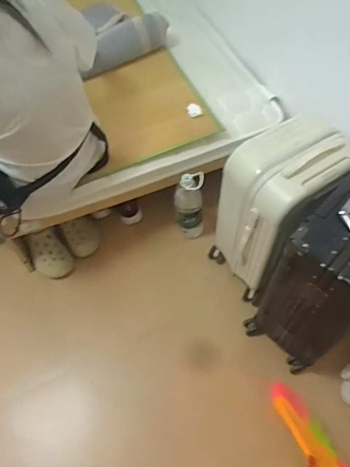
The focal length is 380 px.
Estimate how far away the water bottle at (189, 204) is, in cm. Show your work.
Endpoints: (189, 173), (188, 238)
Physical size ≈ 25.2 cm
Size in the image = √((189 - 188)² + (238 - 173)²) = 65 px
Depth = focal length × physical size / size in the image = 380 × 25.2 / 65 = 147.3 cm
